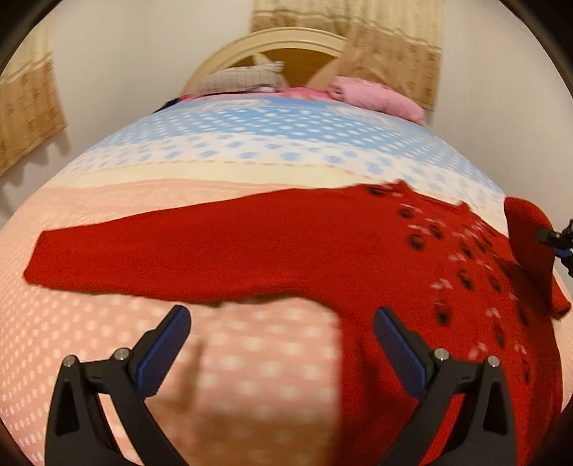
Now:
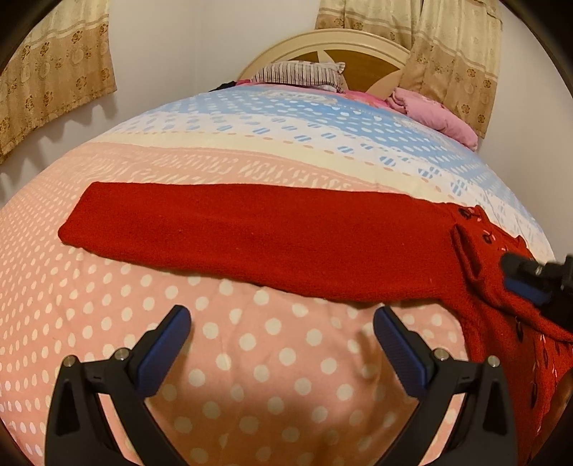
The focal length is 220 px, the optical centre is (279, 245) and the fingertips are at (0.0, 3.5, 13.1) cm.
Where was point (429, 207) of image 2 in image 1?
[328, 194]
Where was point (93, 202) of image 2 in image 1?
[45, 247]
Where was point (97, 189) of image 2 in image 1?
[47, 236]
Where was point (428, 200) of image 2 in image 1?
[327, 187]
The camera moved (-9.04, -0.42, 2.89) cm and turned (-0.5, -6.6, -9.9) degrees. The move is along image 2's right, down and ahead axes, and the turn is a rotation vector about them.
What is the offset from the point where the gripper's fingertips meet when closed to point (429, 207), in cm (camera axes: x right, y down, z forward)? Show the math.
Same point in image 1: (328, 194)
Lens distortion: too large to triangulate
Depth by eye ≈ 22.6 cm
Right of the camera ≈ 18.9 cm
Down from the camera ≈ -4.7 cm
From the fingertips = (right, down, depth) - fingertips = (18.9, -4.7, 22.6) - (0.0, 3.5, 13.1) = (18.9, -8.2, 9.5) cm
Is that point where the fingertips would close? no
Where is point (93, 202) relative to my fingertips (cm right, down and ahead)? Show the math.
Same point in image 1: (45, 247)
Lens distortion: too large to triangulate
Depth by eye ≈ 17.6 cm
Right of the camera ≈ -20.7 cm
Down from the camera ≈ -4.8 cm
From the fingertips = (right, down, depth) - fingertips = (-20.7, -4.8, 17.6) - (0.0, 3.5, 13.1) = (-20.7, -8.3, 4.5) cm
Is that point where the fingertips would close? no
